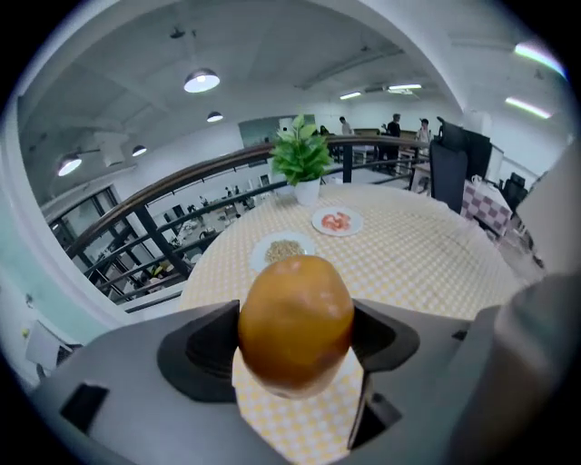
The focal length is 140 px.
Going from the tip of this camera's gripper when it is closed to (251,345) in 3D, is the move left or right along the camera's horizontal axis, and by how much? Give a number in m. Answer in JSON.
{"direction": "left", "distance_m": 0.037}

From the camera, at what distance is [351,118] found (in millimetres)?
5600

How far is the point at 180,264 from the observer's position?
2.521 ft

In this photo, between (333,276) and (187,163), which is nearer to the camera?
(333,276)

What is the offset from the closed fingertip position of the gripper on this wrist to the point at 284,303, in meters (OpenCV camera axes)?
(-0.012, -0.011, -0.032)

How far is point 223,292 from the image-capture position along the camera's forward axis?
269 millimetres

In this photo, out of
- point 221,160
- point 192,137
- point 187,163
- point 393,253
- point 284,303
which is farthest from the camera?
point 187,163

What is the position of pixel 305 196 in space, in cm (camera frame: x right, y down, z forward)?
(5.4, -13.7, 49.8)

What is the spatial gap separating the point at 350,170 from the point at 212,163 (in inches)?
36.25

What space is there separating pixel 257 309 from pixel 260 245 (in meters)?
0.293

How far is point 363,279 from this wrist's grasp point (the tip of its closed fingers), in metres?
0.202

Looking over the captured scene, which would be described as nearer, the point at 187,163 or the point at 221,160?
the point at 221,160

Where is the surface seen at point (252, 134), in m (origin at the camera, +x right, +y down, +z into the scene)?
(-1.670, -4.320, 5.118)

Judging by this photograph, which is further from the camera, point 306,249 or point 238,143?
point 238,143

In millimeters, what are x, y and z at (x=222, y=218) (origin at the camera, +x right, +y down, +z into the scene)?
(-3257, -716, 6126)

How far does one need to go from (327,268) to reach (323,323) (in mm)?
37

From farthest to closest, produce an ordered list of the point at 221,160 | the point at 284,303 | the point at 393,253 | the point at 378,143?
the point at 378,143 → the point at 221,160 → the point at 393,253 → the point at 284,303

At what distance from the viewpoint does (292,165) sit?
350 mm

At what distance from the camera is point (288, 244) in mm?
353

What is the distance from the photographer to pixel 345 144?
0.813 metres

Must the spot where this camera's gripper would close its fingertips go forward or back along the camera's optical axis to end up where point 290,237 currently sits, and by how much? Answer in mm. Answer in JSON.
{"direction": "forward", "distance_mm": 265}

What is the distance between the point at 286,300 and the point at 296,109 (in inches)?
294.30

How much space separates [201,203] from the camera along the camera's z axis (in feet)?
18.096

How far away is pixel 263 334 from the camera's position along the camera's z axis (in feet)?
0.253

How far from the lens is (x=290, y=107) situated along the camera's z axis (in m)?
4.782

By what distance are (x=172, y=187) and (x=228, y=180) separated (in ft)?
20.251

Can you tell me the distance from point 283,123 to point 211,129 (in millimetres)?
3144
